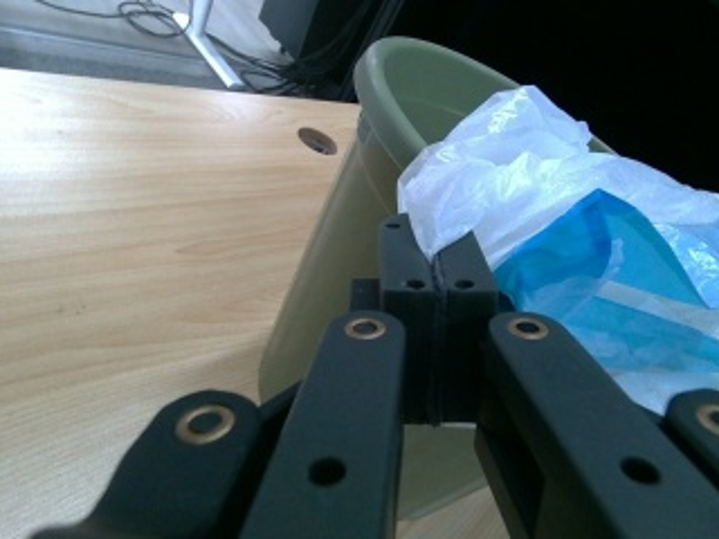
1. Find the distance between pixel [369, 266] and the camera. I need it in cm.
20.1 centimeters or so.
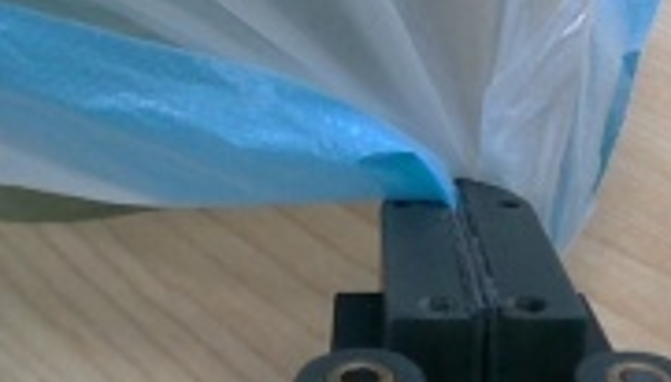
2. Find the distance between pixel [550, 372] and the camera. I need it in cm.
7.7 centimeters or so.
